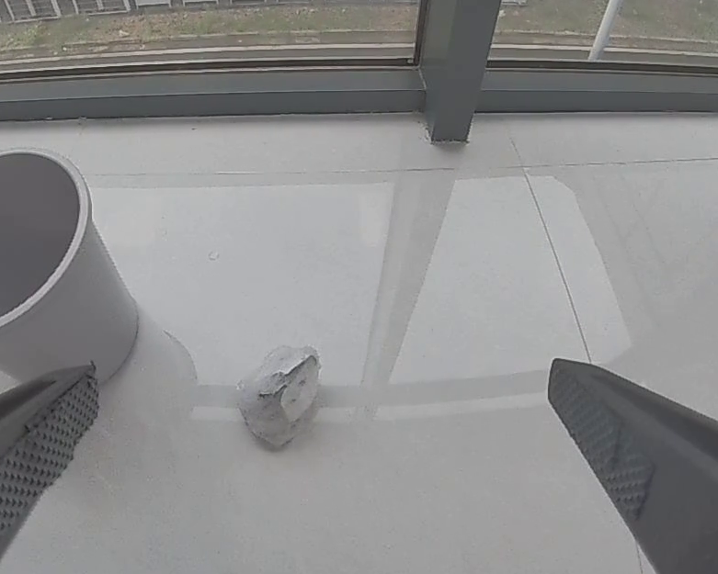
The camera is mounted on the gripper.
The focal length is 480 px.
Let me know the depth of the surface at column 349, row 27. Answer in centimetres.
78 centimetres or so.

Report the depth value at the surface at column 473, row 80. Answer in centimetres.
It's about 68 centimetres away.

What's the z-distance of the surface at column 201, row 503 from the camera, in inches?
The depth is 21 inches.

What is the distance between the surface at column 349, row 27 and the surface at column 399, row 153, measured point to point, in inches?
Roughly 10 inches.

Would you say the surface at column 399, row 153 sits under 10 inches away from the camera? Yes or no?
no

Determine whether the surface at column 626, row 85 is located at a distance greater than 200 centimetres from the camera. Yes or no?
no

